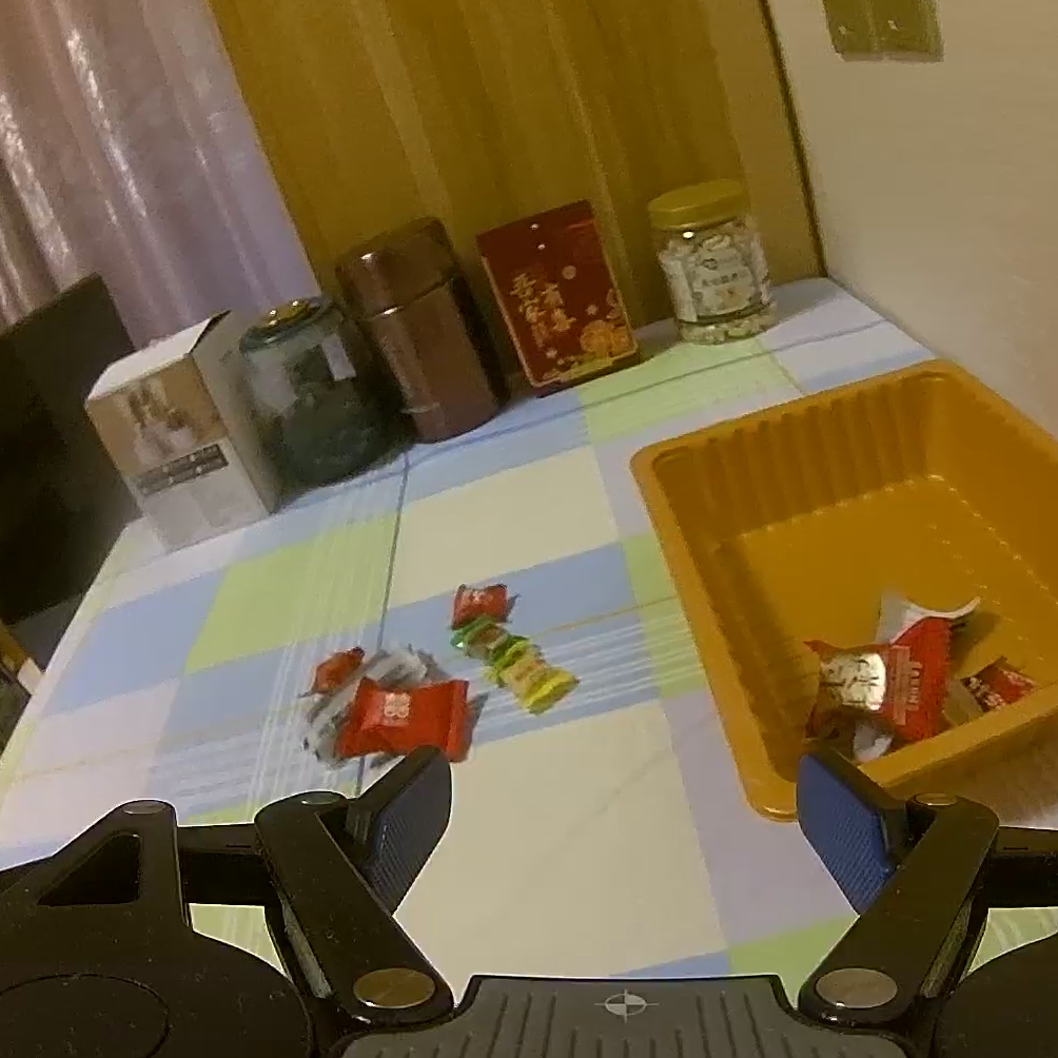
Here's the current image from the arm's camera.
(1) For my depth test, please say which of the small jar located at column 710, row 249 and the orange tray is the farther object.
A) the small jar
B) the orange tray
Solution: A) the small jar
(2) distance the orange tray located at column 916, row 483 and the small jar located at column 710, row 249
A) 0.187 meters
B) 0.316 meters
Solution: B) 0.316 meters
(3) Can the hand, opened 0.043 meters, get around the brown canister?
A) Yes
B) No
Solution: B) No
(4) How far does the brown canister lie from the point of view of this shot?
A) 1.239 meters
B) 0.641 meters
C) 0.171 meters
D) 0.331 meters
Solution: B) 0.641 meters
